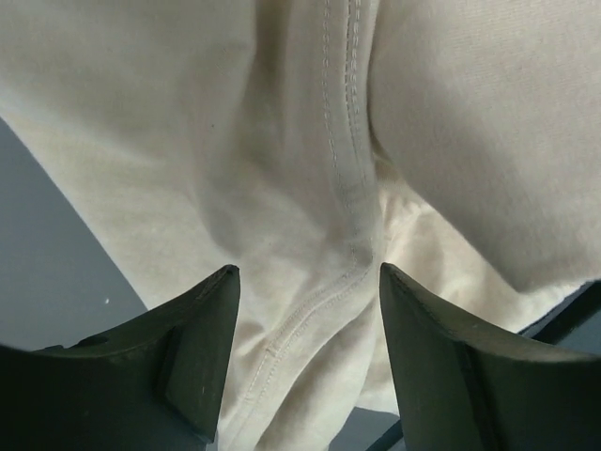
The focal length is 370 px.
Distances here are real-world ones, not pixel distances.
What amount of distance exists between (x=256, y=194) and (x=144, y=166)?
0.050 metres

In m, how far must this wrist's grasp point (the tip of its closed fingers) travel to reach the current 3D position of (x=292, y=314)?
0.049

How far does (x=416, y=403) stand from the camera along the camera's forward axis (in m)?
0.096

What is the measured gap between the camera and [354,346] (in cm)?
20.5

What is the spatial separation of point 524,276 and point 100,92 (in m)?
0.150

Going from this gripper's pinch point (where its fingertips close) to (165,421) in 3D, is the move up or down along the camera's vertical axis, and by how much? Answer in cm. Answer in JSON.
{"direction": "down", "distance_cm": 2.2}

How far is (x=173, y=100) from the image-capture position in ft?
0.462

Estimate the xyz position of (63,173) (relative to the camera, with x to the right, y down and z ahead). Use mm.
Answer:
(-100, -22, 151)

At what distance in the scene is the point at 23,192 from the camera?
0.590 feet

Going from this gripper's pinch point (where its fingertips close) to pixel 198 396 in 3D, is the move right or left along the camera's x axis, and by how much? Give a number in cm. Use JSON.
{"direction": "left", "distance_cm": 2.9}

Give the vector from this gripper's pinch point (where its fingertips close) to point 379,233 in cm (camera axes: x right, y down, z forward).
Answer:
(3.0, -1.6, 0.4)

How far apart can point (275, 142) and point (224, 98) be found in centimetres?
2.5

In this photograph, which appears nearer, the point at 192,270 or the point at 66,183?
the point at 66,183

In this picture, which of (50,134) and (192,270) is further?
(192,270)

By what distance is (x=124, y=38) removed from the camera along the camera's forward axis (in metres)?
0.127

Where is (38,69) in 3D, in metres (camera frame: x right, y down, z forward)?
(-0.097, -0.056, 0.131)

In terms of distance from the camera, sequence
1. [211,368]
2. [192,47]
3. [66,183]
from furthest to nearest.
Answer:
[66,183], [192,47], [211,368]

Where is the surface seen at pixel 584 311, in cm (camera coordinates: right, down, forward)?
(16.6, 5.1, 21.5)

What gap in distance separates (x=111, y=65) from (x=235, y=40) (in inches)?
1.82

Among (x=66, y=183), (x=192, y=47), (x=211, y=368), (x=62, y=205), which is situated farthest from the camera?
(x=62, y=205)

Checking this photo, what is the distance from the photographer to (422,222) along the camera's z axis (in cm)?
17.9

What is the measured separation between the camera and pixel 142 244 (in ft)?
0.589

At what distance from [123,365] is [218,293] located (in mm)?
57

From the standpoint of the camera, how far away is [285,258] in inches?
6.76

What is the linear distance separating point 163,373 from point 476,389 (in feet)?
0.195

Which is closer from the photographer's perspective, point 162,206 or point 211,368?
point 211,368

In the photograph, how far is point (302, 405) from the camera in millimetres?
221
